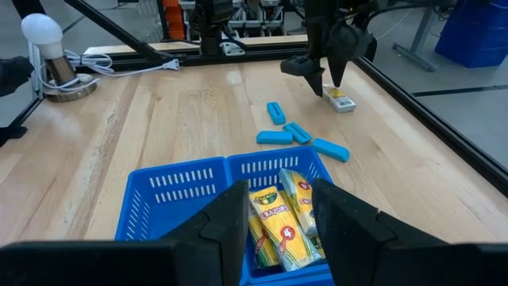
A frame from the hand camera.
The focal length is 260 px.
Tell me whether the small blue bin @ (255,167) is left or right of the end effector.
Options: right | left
left
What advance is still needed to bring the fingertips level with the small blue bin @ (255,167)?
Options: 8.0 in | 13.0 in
8.0 in
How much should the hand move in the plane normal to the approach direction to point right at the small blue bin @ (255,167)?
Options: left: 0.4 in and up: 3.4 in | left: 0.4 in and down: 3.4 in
left: 0.4 in and down: 3.4 in
